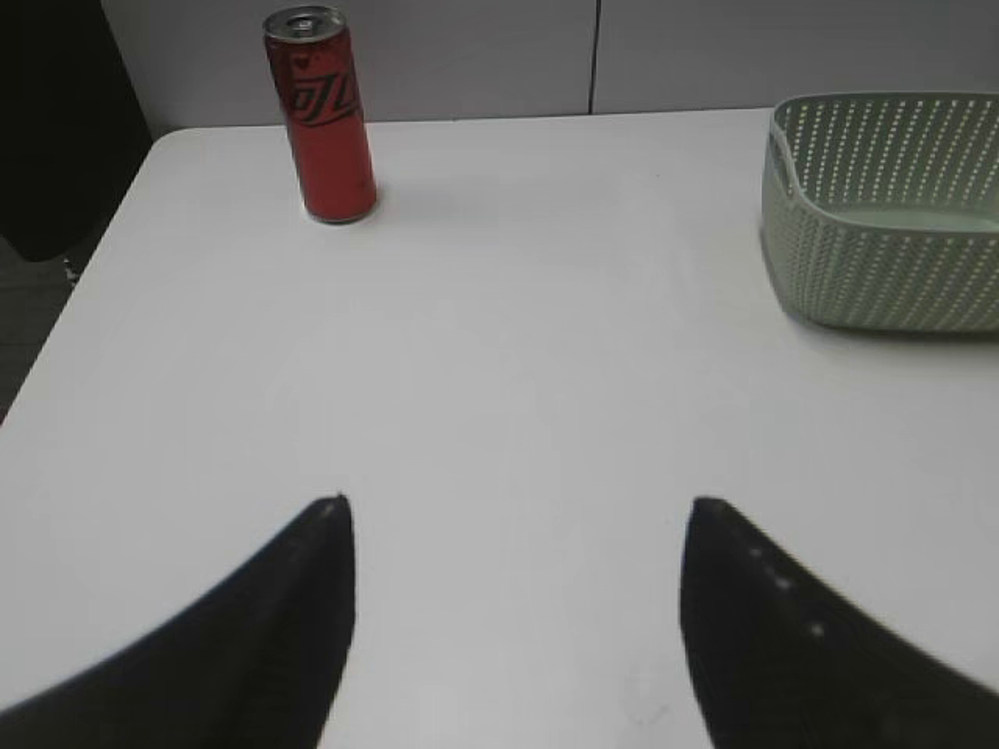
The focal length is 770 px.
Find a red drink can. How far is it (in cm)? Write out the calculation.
Location: (320, 113)
Edges: (285, 121), (362, 108)
Size in the image = sqrt((362 - 285)**2 + (121 - 108)**2) = 78 px
Actual size ~ 5.0 cm
Depth = focal length * actual size / size in the image = 770 * 5.0 / 78 = 49.4 cm
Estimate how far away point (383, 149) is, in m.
0.63
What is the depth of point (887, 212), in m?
0.56
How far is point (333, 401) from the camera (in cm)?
44.1
